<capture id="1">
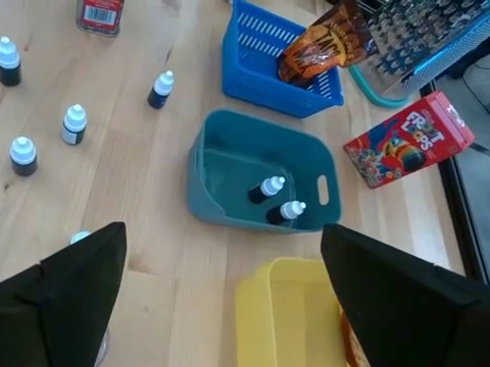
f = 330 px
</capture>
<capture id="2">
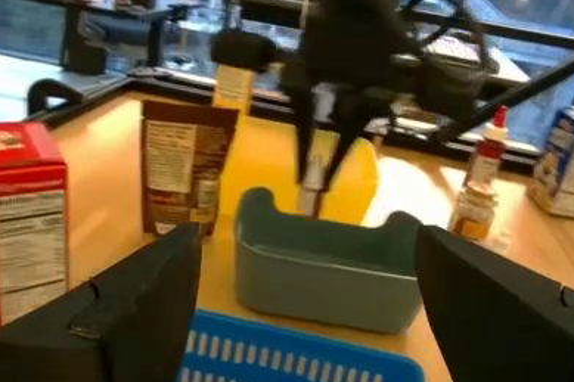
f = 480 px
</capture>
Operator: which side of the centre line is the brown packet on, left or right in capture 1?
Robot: right
